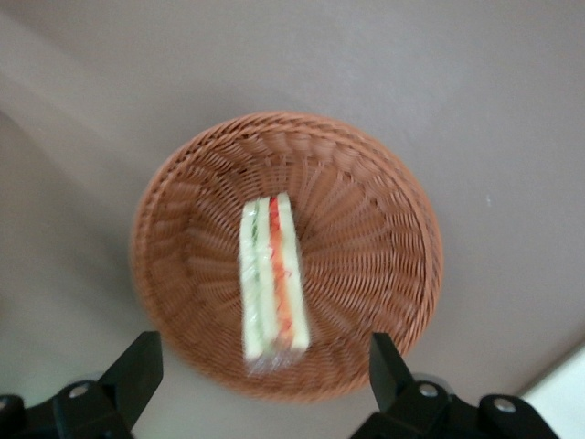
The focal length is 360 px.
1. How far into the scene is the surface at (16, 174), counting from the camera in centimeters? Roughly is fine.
about 38 centimetres
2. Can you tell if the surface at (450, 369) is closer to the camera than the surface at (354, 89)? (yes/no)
no
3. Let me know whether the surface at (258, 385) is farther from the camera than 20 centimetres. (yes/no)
yes
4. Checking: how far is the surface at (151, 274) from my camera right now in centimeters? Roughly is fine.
about 35 centimetres
